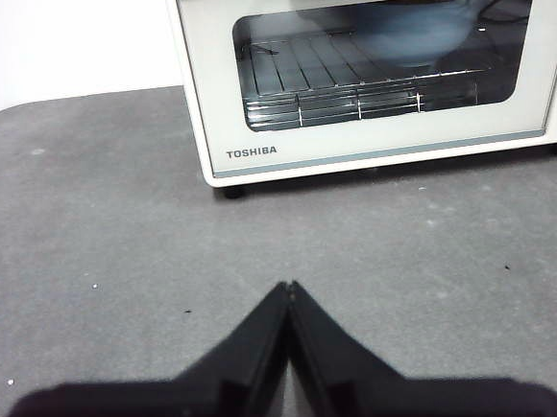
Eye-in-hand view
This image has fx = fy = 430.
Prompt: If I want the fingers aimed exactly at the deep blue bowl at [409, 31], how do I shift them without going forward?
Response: Right 89 mm, up 80 mm

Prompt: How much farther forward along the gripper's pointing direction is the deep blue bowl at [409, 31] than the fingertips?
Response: Roughly 246 mm

